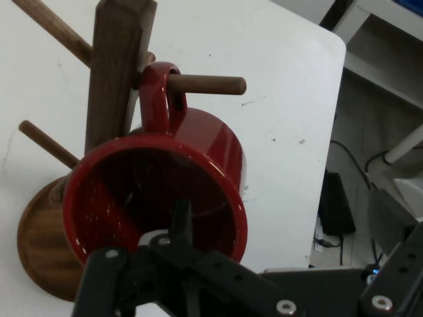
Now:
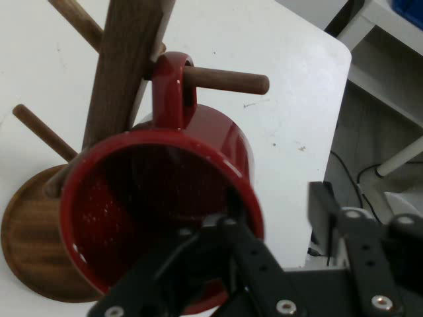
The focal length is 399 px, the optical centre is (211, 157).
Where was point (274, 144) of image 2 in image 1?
[274, 140]
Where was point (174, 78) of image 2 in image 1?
[159, 87]
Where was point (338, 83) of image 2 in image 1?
[334, 76]
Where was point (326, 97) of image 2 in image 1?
[322, 89]
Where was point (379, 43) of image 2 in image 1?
[378, 31]
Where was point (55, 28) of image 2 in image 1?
[55, 45]
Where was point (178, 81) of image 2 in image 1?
[163, 89]
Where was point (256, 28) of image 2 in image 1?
[248, 28]
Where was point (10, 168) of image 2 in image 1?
[22, 181]
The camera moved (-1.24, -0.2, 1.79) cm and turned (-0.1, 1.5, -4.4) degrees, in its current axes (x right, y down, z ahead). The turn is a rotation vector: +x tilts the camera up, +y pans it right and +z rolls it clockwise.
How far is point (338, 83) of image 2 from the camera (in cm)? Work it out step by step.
In image 1: (334, 76)
Lens distortion: small
Corrected for the turn = (334, 76) rotated by (0.1, -1.5, 4.4) degrees = (329, 85)
Shift in x = 329 − 338 = -9 px, too small to triangulate
Depth ≈ 69.2 cm
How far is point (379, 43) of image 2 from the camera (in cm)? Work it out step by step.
In image 1: (378, 31)
Lens distortion: small
Corrected for the turn = (378, 31) rotated by (0.1, -1.5, 4.4) degrees = (375, 44)
Shift in x = 375 − 379 = -4 px, too small to triangulate
Depth ≈ 156.7 cm
